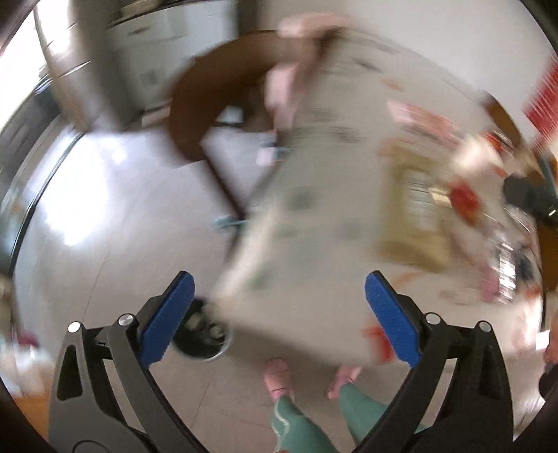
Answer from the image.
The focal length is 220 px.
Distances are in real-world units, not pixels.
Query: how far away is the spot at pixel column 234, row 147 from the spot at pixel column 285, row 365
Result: 45 inches
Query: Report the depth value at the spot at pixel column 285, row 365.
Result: 29 inches
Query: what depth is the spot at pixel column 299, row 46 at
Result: 16 inches
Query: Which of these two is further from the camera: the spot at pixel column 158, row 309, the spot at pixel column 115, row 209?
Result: The spot at pixel column 115, row 209
